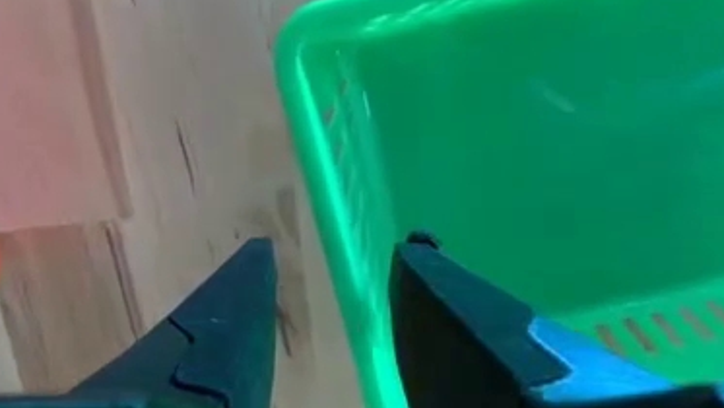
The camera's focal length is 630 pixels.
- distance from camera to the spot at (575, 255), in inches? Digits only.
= 7.3
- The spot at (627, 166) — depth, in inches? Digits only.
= 7.0
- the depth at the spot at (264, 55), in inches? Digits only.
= 6.2
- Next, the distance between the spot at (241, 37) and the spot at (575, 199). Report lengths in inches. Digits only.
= 3.9
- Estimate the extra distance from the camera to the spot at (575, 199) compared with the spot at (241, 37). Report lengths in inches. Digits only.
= 1.0
